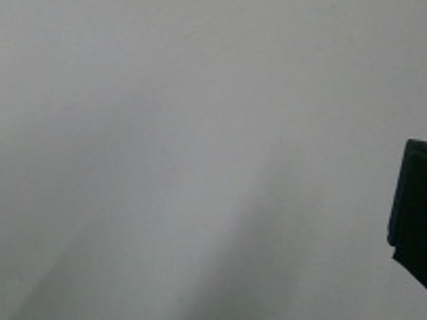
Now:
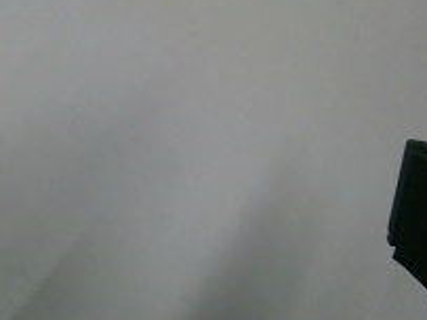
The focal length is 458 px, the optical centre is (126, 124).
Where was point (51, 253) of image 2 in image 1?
[47, 255]
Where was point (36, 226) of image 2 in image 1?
[32, 228]
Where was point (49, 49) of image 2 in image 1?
[44, 51]
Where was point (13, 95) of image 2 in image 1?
[9, 97]
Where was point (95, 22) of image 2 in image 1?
[91, 24]
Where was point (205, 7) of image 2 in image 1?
[199, 10]
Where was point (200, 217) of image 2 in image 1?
[196, 219]
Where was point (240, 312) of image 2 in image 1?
[236, 313]
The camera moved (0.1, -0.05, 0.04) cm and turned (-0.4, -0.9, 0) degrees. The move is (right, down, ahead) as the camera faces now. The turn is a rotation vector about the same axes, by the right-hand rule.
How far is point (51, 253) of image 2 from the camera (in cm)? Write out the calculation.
In image 1: (47, 255)
Lens distortion: small
Without the rotation = (47, 255) rotated by (0.4, 0.9, 0) degrees = (55, 251)
Parallax in x = 55 - 51 = 4 px, too small to triangulate
Depth by eye ~ 13.4 cm
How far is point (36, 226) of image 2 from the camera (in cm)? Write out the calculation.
In image 1: (32, 228)
Lens distortion: small
Without the rotation = (32, 228) rotated by (0.4, 0.9, 0) degrees = (40, 224)
Parallax in x = 40 - 36 = 4 px, too small to triangulate
Depth by eye ~ 13.8 cm
